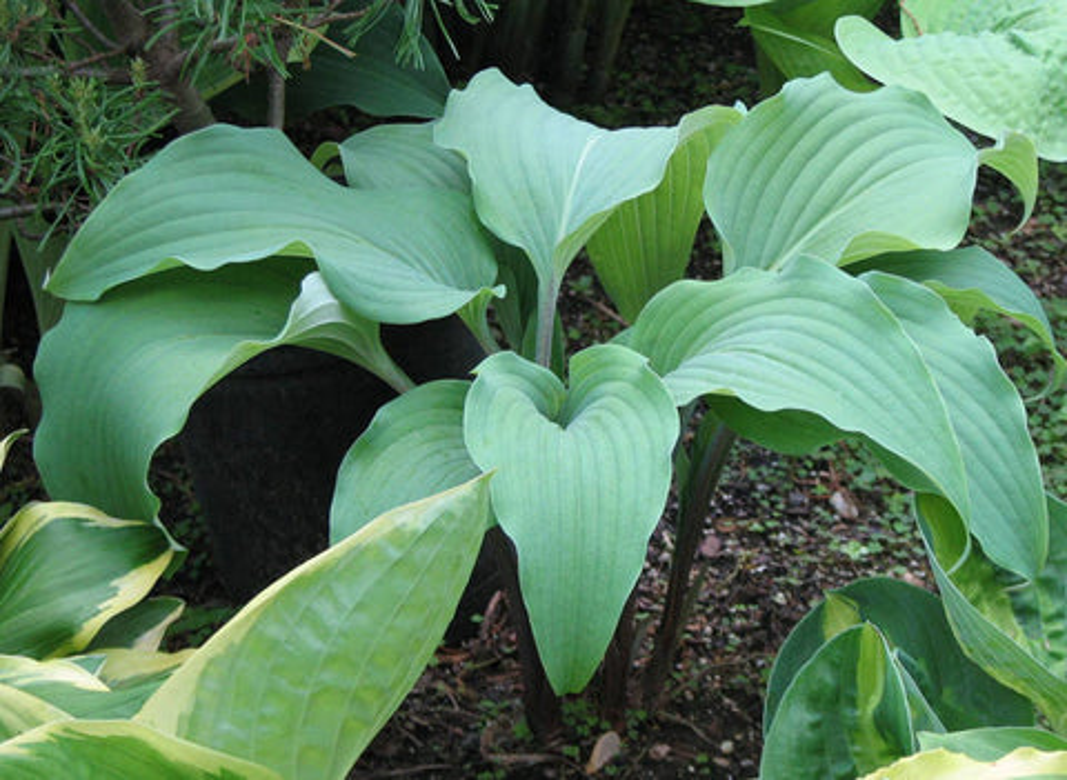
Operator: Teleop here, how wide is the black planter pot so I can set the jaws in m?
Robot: 0.27 m
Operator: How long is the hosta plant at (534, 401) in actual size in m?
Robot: 0.67 m
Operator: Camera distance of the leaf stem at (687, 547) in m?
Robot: 1.38 m
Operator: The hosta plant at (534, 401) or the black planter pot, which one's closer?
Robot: the hosta plant
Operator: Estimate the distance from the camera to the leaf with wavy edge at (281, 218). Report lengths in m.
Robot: 1.28 m
